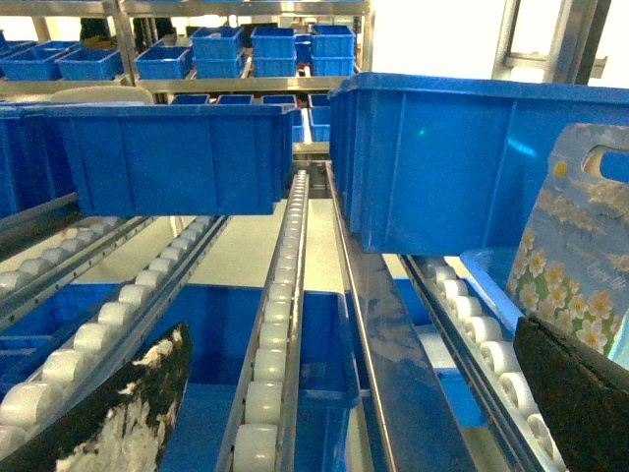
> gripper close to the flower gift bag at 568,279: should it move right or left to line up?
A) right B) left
A
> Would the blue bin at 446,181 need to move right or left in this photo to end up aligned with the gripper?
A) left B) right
A
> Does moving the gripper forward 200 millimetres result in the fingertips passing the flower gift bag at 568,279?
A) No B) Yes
B
